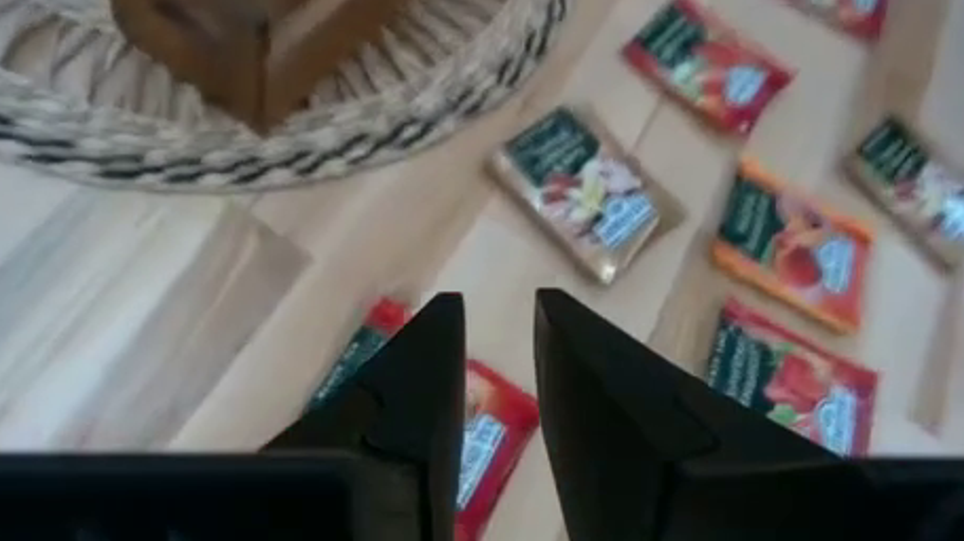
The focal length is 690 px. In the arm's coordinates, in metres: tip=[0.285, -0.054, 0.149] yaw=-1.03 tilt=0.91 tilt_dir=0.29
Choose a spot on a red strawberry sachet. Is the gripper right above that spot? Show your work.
Red strawberry sachet: at (688, 53)
Where the gripper would land: (341, 472)
Offset right in the picture ~ 0.163 m
Offset up in the picture ~ 0.209 m
Picture right, in the arm's axes = (cos(yaw), sin(yaw)) = (cos(-1.03), sin(-1.03)) = (0.515, -0.857)
Picture up, in the arm's axes = (-sin(yaw), cos(yaw)) = (0.857, 0.515)
Move = offset right * picture right + offset up * picture up = 0.163 * (0.515, -0.857) + 0.209 * (0.857, 0.515) = (0.263, -0.032) m
Goal = tip + move = (0.285, -0.054) + (0.263, -0.032) = (0.548, -0.086) m
Length of the move = sqrt(0.263**2 + (-0.032)**2) = 0.265 m
Lined up (within 0.02 m)? 0.265 >= 0.02, so no
